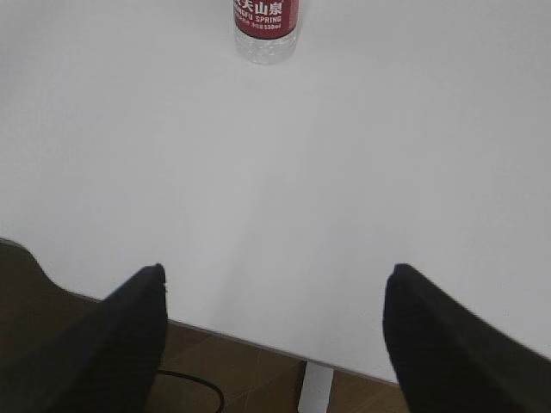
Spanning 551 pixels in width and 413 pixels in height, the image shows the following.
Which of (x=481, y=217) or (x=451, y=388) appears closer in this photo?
(x=451, y=388)

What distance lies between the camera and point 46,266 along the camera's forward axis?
31.8 centimetres

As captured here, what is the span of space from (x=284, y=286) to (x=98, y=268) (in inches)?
5.52

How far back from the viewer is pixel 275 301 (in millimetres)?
312

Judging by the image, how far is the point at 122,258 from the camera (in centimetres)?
32.3

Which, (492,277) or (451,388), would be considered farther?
(492,277)

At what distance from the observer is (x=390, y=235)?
340mm

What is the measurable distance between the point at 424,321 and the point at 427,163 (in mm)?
304

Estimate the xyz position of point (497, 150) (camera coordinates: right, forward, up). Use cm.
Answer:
(19.9, 38.5, 3.7)

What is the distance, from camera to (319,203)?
352 mm

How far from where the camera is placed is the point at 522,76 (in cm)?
43.1

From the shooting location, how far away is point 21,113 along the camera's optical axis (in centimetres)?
38.4

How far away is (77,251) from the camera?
0.32 metres

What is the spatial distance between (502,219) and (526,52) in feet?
0.69

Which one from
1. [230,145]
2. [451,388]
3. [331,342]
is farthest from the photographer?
[230,145]

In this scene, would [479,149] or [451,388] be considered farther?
[479,149]

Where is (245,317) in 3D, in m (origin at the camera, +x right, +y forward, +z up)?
(-0.023, 0.305, -0.092)

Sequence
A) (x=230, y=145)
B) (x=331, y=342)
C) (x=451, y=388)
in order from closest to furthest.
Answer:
(x=451, y=388) < (x=331, y=342) < (x=230, y=145)

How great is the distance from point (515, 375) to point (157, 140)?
13.67 inches

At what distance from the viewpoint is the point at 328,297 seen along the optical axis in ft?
1.03

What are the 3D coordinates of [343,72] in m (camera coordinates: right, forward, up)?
(0.066, 0.424, 0.119)

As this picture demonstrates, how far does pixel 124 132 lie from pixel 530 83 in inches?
15.61

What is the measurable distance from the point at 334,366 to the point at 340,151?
17.8 centimetres
